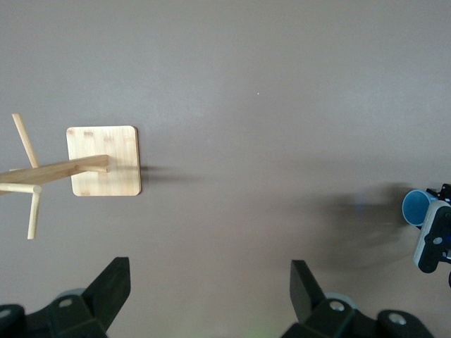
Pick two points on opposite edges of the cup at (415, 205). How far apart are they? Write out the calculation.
True size ≈ 7.6 cm
Edge pixels: (406, 222), (424, 190)
Size in pixels = √((424 - 406)² + (222 - 190)²) = 37 px
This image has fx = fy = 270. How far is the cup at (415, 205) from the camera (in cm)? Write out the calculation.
Depth = focal length × true size / size in pixels = 270 × 7.6 / 37 = 55.5 cm
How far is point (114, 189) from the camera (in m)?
0.629
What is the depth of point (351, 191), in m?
0.620
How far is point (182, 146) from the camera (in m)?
0.618
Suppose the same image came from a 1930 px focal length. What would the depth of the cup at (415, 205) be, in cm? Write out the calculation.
Depth = focal length × true size / size in pixels = 1930 × 7.6 / 37 = 396.4 cm
